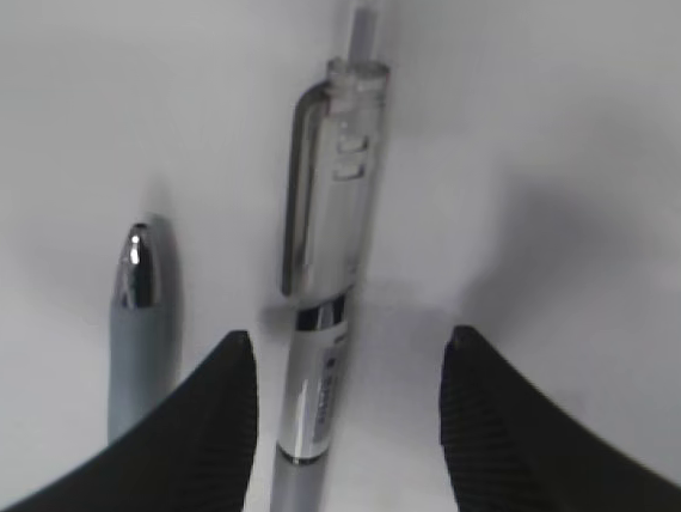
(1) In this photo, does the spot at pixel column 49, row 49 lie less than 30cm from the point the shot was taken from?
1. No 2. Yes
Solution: 2
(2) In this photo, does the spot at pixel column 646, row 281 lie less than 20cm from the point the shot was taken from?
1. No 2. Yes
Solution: 2
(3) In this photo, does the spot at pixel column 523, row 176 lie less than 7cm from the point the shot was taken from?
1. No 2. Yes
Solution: 1
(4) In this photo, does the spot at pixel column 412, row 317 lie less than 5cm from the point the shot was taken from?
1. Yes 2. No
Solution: 2
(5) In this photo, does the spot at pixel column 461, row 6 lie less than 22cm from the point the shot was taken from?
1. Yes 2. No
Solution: 1
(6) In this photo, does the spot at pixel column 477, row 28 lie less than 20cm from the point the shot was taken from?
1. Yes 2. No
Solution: 1
